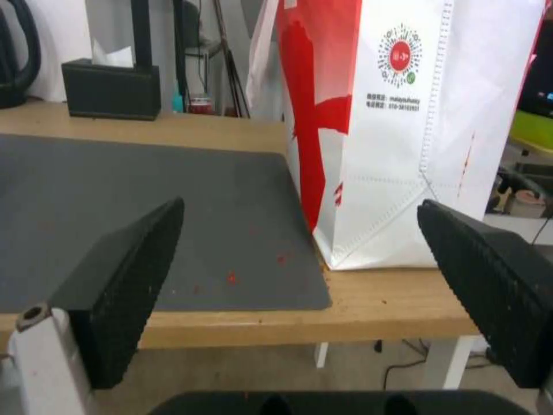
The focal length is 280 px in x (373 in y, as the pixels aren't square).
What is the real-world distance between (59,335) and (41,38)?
92.2 cm

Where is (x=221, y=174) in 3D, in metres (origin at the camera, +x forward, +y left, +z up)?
(0.524, 0.107, 0.046)

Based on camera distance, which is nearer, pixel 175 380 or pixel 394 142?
pixel 394 142

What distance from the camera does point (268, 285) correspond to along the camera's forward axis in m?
0.31

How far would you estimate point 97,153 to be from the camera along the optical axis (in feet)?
1.74

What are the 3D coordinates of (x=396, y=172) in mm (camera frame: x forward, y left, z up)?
(302, -128, 29)

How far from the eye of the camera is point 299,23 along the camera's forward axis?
0.31 meters

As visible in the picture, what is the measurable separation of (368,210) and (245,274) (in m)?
0.15

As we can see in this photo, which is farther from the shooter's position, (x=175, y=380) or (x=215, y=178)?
(x=175, y=380)

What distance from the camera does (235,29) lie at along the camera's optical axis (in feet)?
8.48

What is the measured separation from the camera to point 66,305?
6.5cm

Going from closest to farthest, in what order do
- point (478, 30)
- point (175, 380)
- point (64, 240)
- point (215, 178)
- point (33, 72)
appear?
point (478, 30) → point (64, 240) → point (215, 178) → point (33, 72) → point (175, 380)

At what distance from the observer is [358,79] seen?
0.28 m

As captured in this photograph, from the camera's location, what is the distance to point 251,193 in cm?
47.8

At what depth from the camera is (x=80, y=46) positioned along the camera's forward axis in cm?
72.5

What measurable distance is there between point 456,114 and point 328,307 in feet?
0.66

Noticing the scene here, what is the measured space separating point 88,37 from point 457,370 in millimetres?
980
